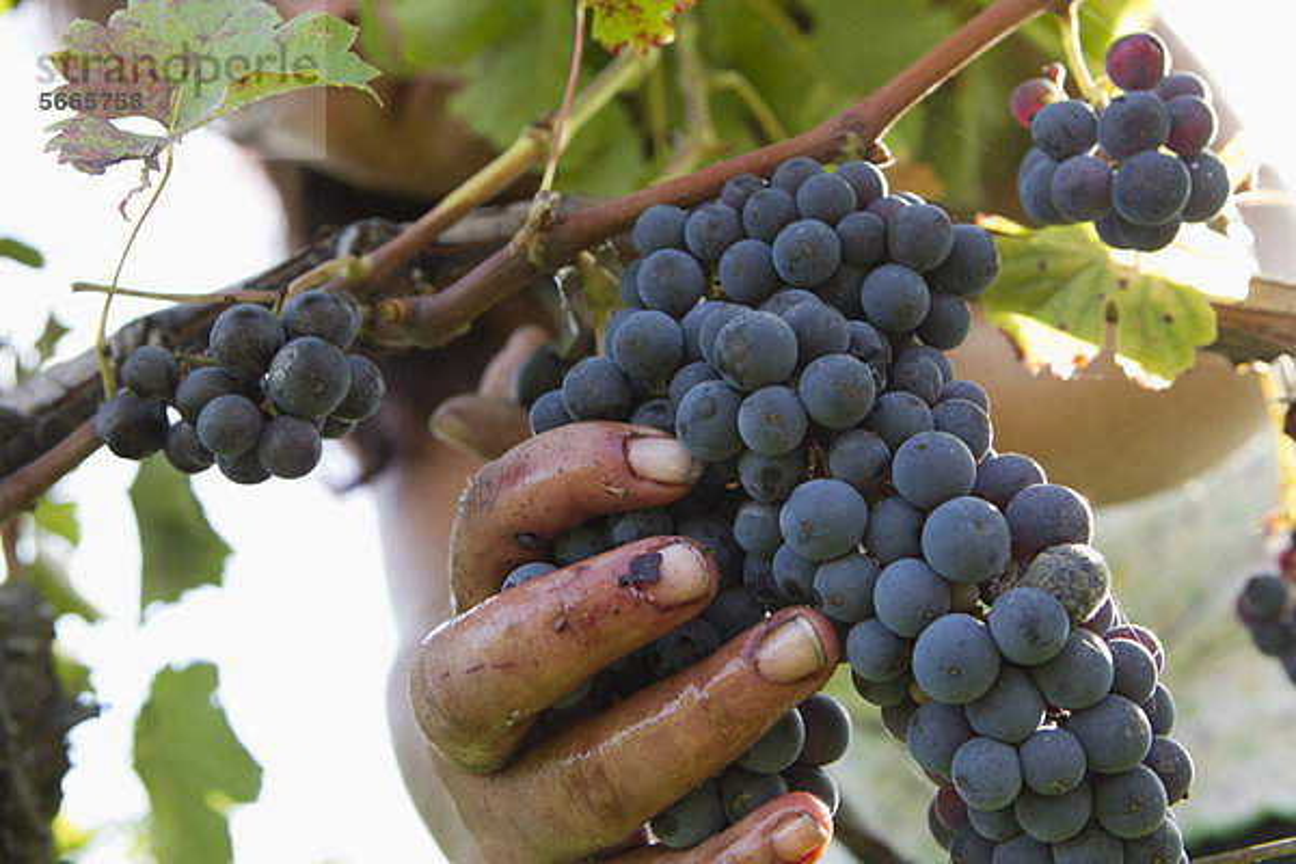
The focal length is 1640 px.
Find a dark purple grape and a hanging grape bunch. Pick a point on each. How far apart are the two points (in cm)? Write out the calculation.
Dark purple grape: at (307, 376), depth ≈ 30.3 cm
Hanging grape bunch: at (875, 521), depth ≈ 28.0 cm
Difference across the image ≈ 10.5 cm
Depth difference = 30.3 - 28.0 = 2.3 cm
Total distance = sqrt(difference across the image^2 + depth difference^2) = sqrt(10.5^2 + 2.3^2) = 10.7 cm
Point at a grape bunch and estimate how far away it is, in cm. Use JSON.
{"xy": [249, 392], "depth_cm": 31.4}
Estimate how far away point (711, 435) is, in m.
0.286
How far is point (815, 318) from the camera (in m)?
0.287
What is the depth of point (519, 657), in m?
0.287
